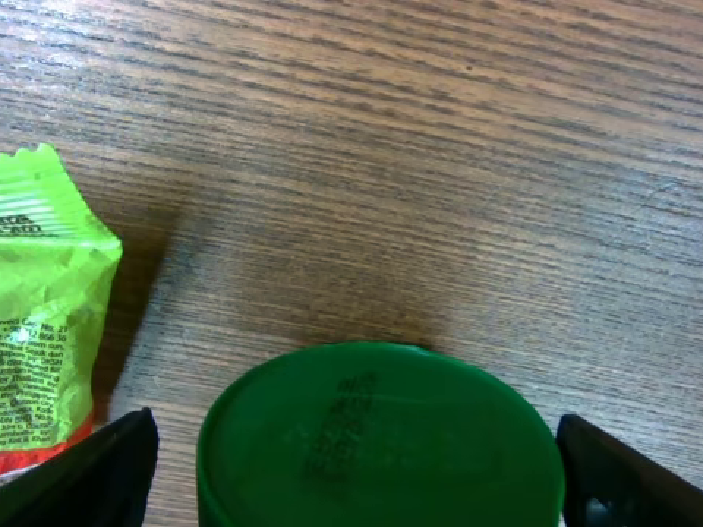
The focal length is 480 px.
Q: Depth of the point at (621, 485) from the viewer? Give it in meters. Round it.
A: 0.07 meters
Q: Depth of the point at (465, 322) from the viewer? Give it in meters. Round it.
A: 0.12 meters
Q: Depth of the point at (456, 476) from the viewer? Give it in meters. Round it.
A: 0.08 meters
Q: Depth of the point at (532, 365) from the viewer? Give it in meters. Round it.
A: 0.12 meters
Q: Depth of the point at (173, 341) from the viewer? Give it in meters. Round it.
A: 0.12 meters
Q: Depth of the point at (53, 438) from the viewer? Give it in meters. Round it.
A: 0.11 meters
